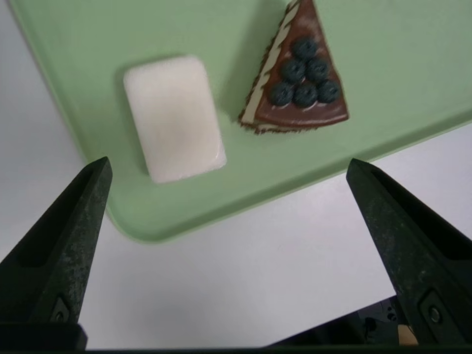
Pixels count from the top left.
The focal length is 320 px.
What's your best estimate of how long the white soap bar at (166, 84) is? Round it.
I'd guess 8 cm.
Figure out whether the white soap bar at (166, 84) or the green tray at (426, 53) is nearer the camera.
The white soap bar is closer to the camera.
is the white soap bar at (166, 84) thinner than 3 cm across
Write 1 for yes and 0 for no.
0
